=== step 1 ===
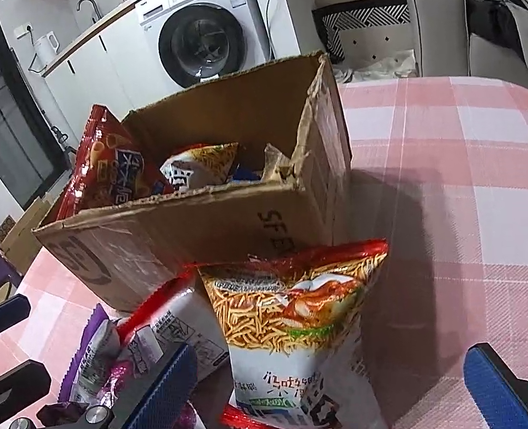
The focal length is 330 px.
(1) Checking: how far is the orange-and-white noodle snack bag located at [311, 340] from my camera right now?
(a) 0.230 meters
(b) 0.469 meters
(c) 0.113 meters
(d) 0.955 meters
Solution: (c) 0.113 meters
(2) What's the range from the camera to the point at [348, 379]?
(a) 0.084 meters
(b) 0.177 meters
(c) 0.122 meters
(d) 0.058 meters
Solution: (c) 0.122 meters
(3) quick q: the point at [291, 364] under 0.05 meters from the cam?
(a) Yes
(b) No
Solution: (b) No
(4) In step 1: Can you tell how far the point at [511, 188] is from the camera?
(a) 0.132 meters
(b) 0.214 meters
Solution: (b) 0.214 meters
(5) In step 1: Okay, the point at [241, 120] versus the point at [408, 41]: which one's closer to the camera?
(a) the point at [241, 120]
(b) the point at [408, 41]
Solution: (a) the point at [241, 120]
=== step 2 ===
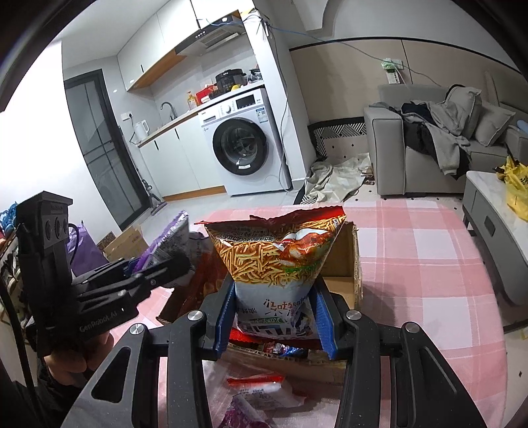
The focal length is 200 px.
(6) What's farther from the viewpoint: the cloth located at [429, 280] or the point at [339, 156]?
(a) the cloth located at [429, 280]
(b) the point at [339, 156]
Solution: (b) the point at [339, 156]
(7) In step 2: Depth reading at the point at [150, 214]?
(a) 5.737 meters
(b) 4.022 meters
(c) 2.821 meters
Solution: (c) 2.821 meters
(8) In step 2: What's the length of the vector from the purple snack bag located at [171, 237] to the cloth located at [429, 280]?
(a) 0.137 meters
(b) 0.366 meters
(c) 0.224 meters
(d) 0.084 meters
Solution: (b) 0.366 meters
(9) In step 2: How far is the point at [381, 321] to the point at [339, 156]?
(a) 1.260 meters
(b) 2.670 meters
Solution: (b) 2.670 meters
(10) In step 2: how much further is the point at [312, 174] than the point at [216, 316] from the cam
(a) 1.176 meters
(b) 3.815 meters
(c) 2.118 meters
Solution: (c) 2.118 meters
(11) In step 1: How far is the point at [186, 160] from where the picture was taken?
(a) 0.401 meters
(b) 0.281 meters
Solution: (b) 0.281 meters
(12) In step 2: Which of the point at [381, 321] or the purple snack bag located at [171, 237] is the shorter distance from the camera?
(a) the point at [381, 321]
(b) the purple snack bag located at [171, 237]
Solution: (b) the purple snack bag located at [171, 237]
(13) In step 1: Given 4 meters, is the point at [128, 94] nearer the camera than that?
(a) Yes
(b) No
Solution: (a) Yes
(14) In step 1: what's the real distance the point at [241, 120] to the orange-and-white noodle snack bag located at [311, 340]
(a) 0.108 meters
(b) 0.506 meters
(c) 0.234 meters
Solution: (c) 0.234 meters
